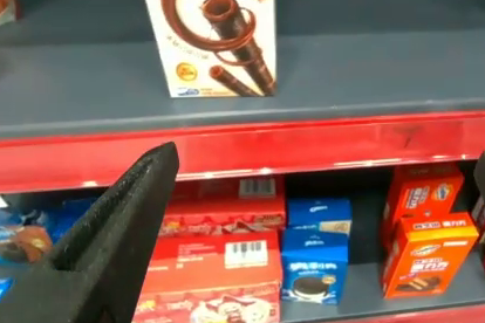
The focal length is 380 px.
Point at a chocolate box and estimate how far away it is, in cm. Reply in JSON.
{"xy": [210, 31], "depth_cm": 26.7}
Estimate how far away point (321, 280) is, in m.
0.580
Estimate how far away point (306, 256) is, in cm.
54.1
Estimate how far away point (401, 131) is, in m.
0.285
